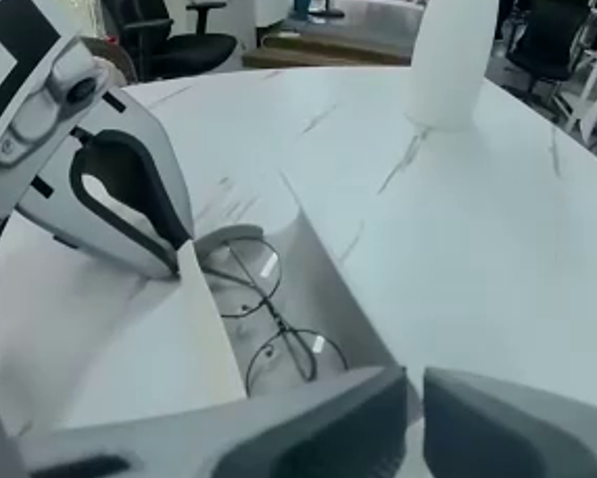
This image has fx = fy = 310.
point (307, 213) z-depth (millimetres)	263
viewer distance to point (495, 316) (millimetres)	178
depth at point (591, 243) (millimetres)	204
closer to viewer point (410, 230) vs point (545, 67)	point (410, 230)
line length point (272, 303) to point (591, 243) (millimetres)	283
